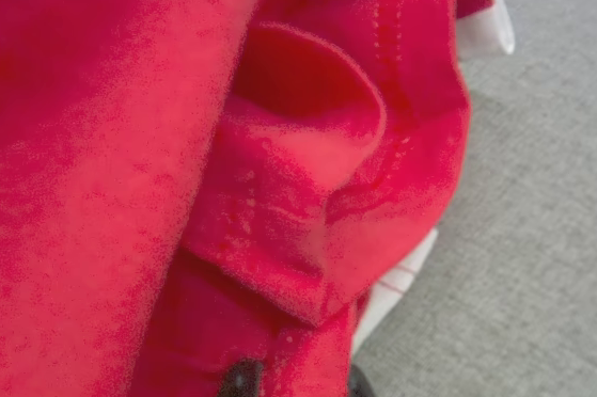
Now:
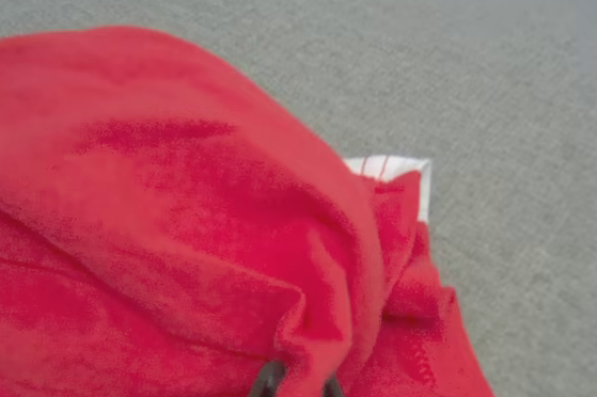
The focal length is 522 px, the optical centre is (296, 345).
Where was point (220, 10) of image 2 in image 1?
hidden
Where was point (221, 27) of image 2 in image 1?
hidden
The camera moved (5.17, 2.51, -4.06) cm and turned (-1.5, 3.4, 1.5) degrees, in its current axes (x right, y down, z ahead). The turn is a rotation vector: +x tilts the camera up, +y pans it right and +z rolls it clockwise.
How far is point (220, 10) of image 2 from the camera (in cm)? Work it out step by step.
Match in image 1: hidden, so can't triangulate
Depth by eye ≈ 20.3 cm
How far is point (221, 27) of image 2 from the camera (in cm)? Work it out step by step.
Match in image 1: hidden, so can't triangulate
Depth by eye ≈ 19.6 cm
